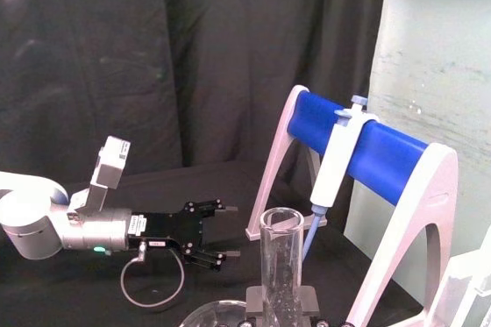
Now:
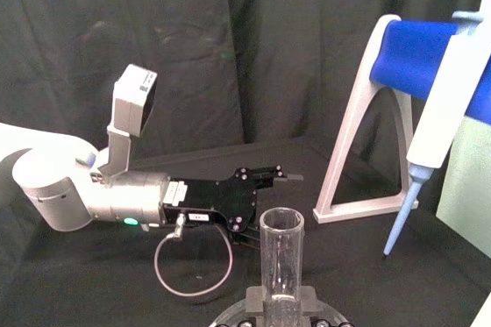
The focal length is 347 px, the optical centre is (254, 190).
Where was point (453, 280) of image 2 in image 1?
[348, 280]
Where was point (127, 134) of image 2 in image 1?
[106, 187]
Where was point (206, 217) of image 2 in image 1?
[163, 244]
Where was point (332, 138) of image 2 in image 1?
[260, 161]
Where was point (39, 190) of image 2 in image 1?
[20, 228]
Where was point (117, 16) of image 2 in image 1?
[65, 53]
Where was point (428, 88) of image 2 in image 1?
[323, 151]
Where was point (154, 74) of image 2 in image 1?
[128, 143]
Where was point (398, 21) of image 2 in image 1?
[306, 92]
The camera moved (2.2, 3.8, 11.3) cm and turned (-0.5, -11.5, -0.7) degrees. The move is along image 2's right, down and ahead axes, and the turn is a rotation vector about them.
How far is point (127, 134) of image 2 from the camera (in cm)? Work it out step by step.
Match in image 1: (106, 187)
Lens distortion: small
Corrected for the turn = (106, 187) rotated by (0.5, 11.5, 0.7) degrees = (183, 183)
Shift in x = 183 - 127 = 56 px
Pixels from centre = 183 - 254 = -71 px
Depth = (focal length * move right - pixels from centre * move ahead) / shift = (347 * 2.2 - (-71) * 11.3) / 56 = (763.4 - (-802.3)) / 56 = 1565.7 / 56 = 28.0 cm
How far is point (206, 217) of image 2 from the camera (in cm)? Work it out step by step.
Match in image 1: (163, 244)
Lens distortion: small
Corrected for the turn = (163, 244) rotated by (0.5, 11.5, 0.7) degrees = (234, 239)
Shift in x = 234 - 206 = 28 px
Pixels from centre = 234 - 254 = -20 px
Depth = (focal length * move right - pixels from centre * move ahead) / shift = (347 * 2.2 - (-20) * 11.3) / 28 = (763.4 - (-226)) / 28 = 989.4 / 28 = 35.3 cm
